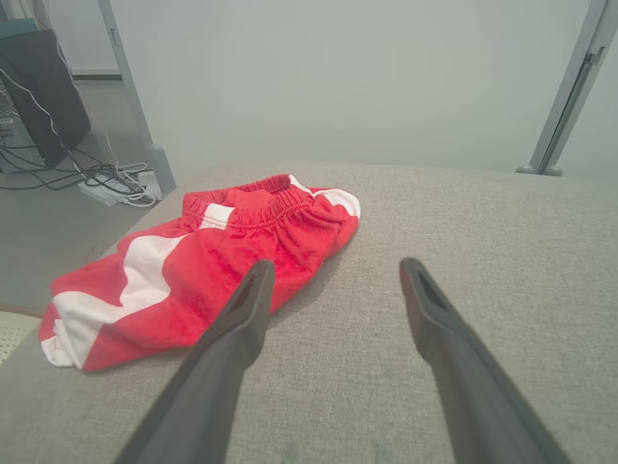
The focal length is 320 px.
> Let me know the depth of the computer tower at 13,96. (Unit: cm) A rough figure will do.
approx. 117 cm
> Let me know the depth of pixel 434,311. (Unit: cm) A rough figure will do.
approx. 8 cm
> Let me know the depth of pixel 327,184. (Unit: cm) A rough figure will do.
approx. 41 cm
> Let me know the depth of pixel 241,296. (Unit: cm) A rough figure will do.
approx. 9 cm
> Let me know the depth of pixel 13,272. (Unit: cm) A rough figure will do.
approx. 93 cm
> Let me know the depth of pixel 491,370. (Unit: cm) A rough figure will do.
approx. 6 cm
